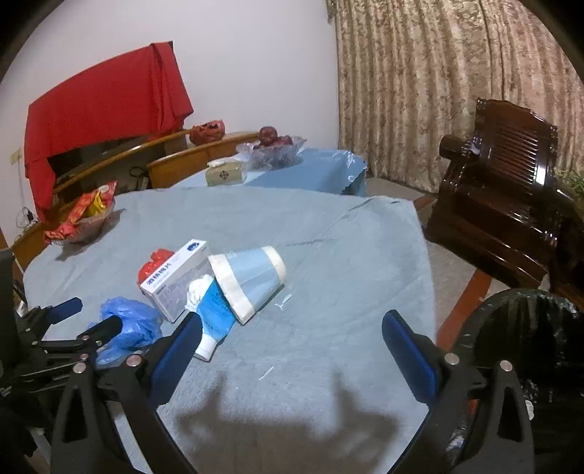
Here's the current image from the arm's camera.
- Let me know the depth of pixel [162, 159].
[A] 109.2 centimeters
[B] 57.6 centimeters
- [A] 109.2 centimeters
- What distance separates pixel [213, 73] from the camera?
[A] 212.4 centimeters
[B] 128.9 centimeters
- [B] 128.9 centimeters
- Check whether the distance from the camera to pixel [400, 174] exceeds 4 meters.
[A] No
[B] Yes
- [A] No
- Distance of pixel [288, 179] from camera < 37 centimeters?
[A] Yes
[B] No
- [B] No
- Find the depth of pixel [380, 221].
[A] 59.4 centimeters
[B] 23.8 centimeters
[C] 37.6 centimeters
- [C] 37.6 centimeters
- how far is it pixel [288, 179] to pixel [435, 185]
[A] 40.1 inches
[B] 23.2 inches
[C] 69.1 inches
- [C] 69.1 inches
